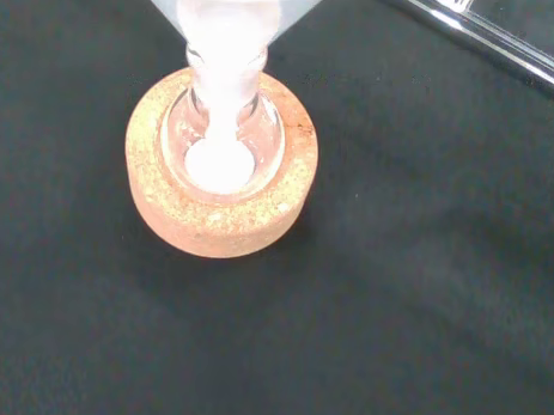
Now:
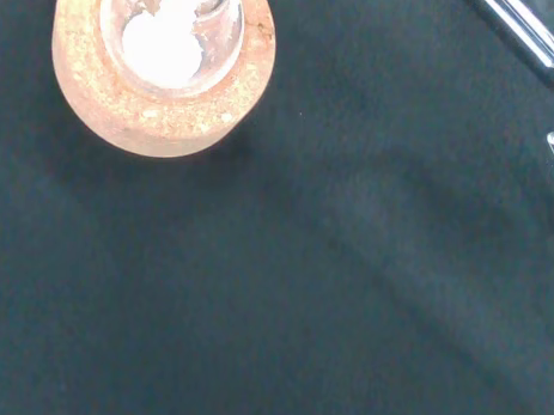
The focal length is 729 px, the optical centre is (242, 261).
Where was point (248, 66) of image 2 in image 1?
[294, 161]
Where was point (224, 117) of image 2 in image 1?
[280, 208]
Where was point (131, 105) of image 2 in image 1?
[197, 214]
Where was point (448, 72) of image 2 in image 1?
[492, 131]
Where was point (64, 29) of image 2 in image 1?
[133, 164]
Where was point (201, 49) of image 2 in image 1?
[252, 156]
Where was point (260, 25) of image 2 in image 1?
[299, 126]
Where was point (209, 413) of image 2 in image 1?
out of view
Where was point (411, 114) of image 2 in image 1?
[463, 175]
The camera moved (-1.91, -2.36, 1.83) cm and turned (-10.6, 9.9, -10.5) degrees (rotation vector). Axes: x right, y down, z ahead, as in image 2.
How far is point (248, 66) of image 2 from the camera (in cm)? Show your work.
Match in image 1: (294, 161)
Lens distortion: small
With the camera's turn undone = (294, 161) rotated by (10.6, -9.9, 10.5) degrees = (199, 19)
Shift in x = 199 - 248 = -49 px
Pixels from centre = 199 - 242 = -43 px
Depth = (focal length * move right - pixels from centre * move ahead) / shift = (729 * (-1.91) - (-43) * 1.83) / (-49) = (-1392.39 - (-78.69)) / (-49) = -1313.7 / (-49) = 26.8 cm
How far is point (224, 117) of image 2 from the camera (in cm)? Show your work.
Match in image 1: (280, 208)
Lens distortion: small
With the camera's turn undone = (280, 208) rotated by (10.6, -9.9, 10.5) degrees = (175, 65)
Shift in y = 65 - 117 = -52 px
Pixels from centre = 65 - 261 = -196 px
Depth = (focal length * move down - pixels from centre * move ahead) / shift = (729 * (-2.36) - (-196) * 1.83) / (-52) = (-1720.44 - (-358.68)) / (-52) = -1361.76 / (-52) = 26.2 cm
